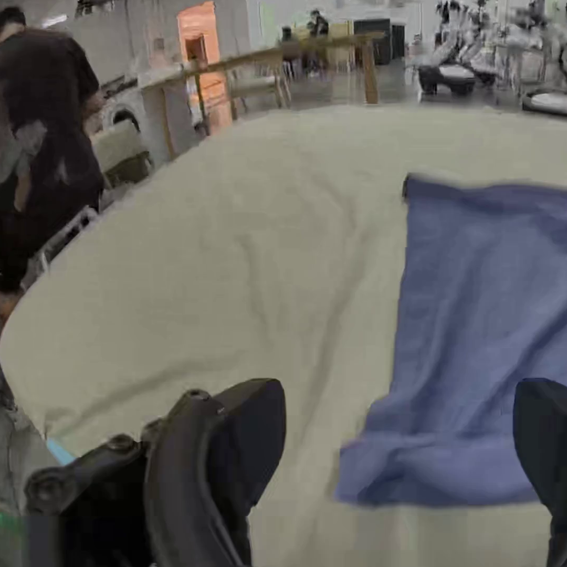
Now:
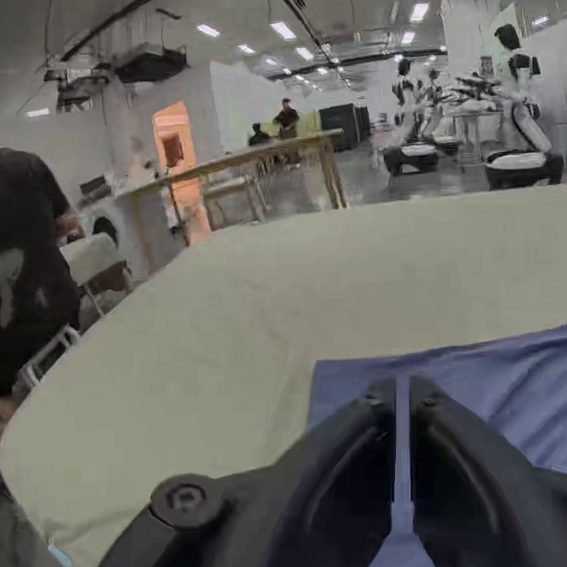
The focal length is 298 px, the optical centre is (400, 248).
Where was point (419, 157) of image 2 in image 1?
[455, 79]
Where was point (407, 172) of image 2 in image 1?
[441, 93]
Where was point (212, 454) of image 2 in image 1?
[265, 298]
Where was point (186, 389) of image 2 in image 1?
[232, 241]
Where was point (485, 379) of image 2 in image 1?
[545, 252]
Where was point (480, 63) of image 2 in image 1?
[532, 1]
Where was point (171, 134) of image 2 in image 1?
[196, 34]
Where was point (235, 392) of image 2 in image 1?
[290, 242]
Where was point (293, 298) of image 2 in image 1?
[347, 169]
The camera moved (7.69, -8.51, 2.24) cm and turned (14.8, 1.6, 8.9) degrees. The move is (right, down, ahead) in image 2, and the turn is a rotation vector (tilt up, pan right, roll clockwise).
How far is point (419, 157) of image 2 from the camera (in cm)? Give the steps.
Same point in image 1: (455, 79)
Lens distortion: too large to triangulate
Depth by eye ≈ 364.3 cm
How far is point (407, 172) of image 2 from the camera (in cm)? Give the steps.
Same point in image 1: (441, 93)
Lens distortion: too large to triangulate
Depth by eye ≈ 379.7 cm
